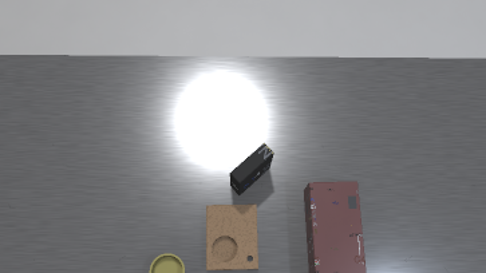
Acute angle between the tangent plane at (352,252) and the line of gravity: 90°
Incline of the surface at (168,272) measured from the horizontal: 0°
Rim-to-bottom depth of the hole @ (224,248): 0.9 centimetres
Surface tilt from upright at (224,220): 90°
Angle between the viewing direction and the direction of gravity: 18°
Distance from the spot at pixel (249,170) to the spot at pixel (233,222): 7.5 centimetres
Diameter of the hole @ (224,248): 2.8 centimetres
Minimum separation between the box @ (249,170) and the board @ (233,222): 1.2 centimetres
